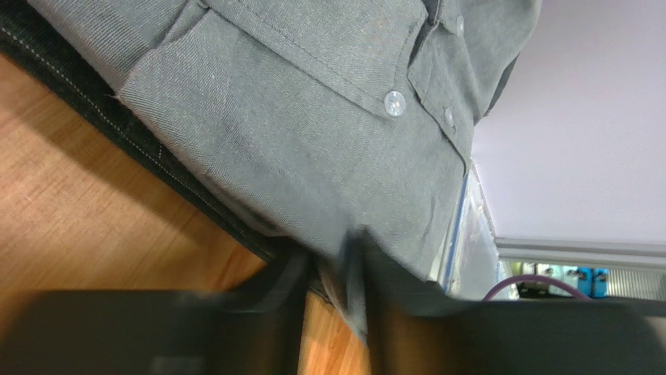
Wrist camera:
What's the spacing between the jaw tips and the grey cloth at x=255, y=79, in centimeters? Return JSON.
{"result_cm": 7.2}

